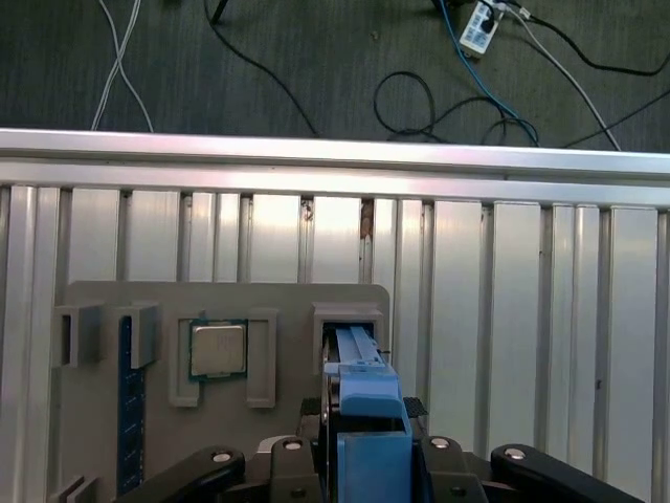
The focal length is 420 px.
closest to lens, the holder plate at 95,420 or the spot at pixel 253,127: the holder plate at 95,420
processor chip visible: 1
